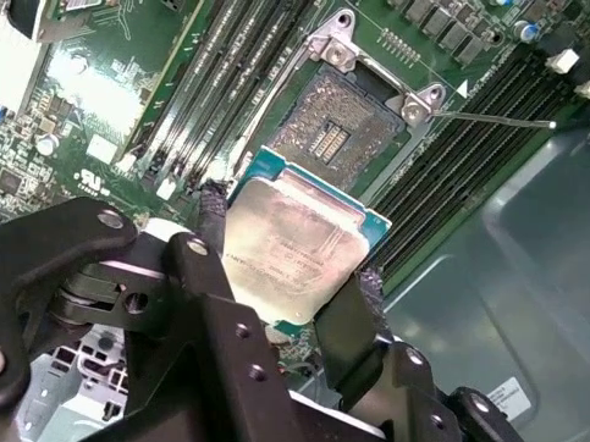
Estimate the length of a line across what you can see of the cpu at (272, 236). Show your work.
Real size ≈ 4.2 cm
Edges: (228, 209), (344, 281)
Size in pixels = √((344 - 228)² + (281 - 209)²) = 137 px
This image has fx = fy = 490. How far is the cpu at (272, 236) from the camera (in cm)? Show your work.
Distance = focal length · real size / size in pixels = 490 · 4.2 / 137 = 15.0 cm
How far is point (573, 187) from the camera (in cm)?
21.8
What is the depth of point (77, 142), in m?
0.250
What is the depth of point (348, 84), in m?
0.226
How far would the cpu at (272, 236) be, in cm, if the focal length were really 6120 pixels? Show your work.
Distance = focal length · real size / size in pixels = 6120 · 4.2 / 137 = 187.6 cm
